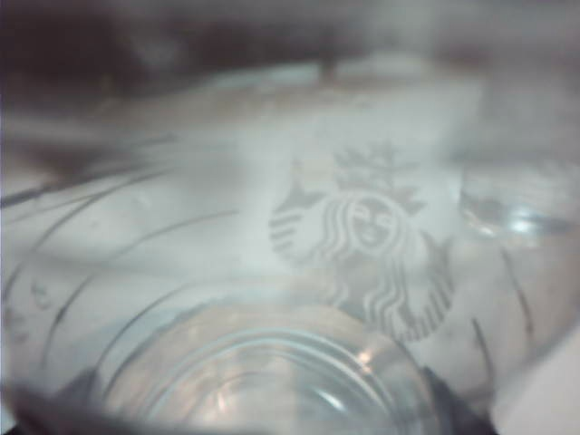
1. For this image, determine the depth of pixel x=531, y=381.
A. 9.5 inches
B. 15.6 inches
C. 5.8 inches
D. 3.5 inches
C. 5.8 inches
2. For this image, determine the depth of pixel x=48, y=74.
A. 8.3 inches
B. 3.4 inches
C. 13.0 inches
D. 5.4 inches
C. 13.0 inches
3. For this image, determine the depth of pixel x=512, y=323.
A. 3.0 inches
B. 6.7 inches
B. 6.7 inches
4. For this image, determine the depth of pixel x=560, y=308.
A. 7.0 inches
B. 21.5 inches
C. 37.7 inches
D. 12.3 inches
A. 7.0 inches
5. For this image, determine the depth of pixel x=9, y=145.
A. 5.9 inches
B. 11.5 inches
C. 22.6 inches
B. 11.5 inches
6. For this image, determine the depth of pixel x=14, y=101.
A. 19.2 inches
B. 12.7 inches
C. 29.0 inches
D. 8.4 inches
B. 12.7 inches
